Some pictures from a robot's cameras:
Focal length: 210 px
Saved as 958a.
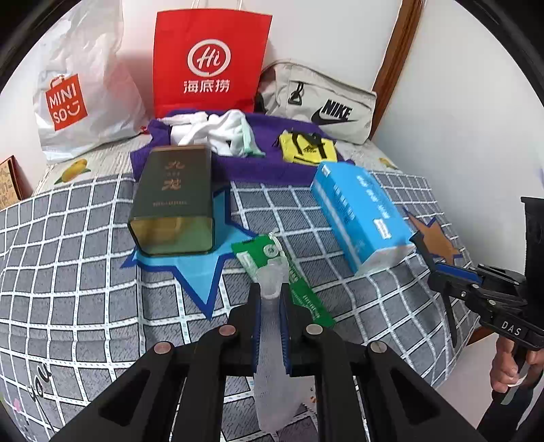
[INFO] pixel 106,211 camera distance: 20.4 centimeters
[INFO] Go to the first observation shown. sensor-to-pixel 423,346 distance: 17.8 centimeters
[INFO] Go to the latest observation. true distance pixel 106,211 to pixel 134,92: 27.0 centimeters
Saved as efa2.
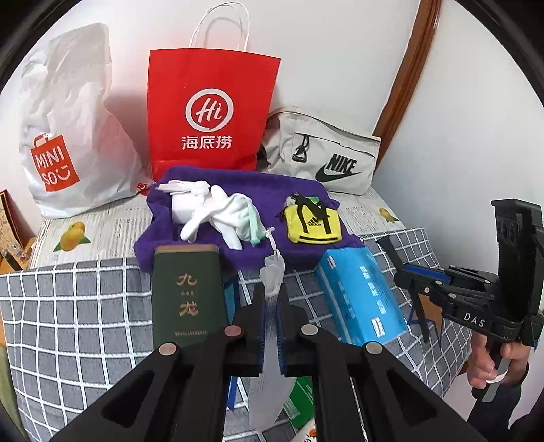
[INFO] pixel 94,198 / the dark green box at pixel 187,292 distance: 26.1 centimeters
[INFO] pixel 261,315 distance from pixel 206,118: 35.3 centimeters
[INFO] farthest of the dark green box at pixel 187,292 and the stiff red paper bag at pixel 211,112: the stiff red paper bag
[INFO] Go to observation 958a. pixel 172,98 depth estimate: 33.4 centimeters
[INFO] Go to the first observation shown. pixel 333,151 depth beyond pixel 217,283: 15.6 centimeters
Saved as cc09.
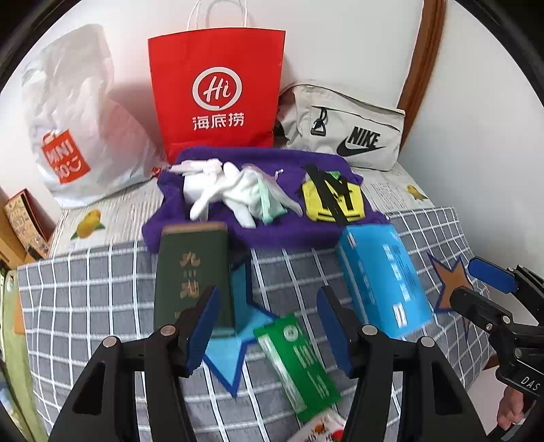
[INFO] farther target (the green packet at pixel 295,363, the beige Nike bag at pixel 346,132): the beige Nike bag
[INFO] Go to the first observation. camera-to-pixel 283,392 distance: 9.9 centimeters
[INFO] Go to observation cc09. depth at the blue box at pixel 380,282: 21.4 centimeters
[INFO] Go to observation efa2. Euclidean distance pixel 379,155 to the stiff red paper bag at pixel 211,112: 64.2 centimeters
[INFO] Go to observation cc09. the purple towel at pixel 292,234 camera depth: 27.0 centimeters
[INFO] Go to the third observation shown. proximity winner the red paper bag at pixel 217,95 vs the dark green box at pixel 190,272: the dark green box
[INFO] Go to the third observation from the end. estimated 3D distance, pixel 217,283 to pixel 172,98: 39.2 centimeters
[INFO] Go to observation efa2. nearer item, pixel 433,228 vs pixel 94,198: pixel 94,198
